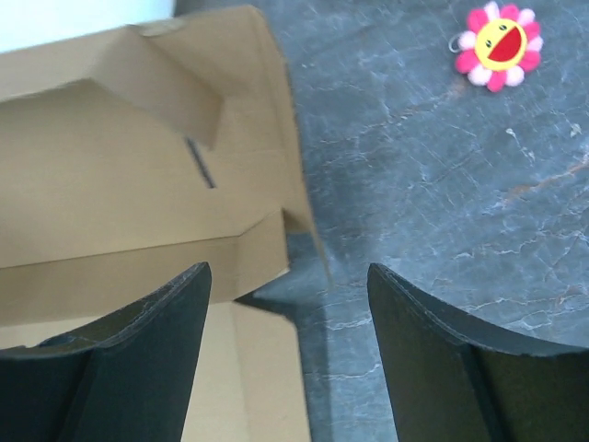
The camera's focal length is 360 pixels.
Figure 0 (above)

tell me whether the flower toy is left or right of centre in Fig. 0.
right
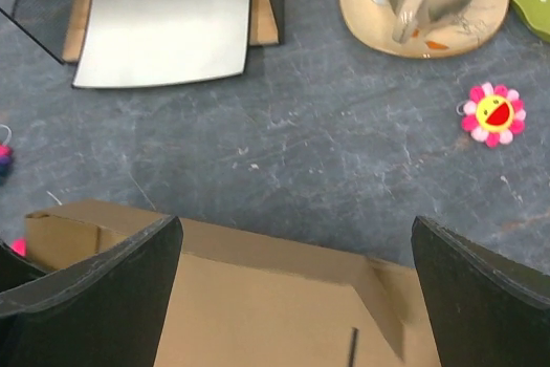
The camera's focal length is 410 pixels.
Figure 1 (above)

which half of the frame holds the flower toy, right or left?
right
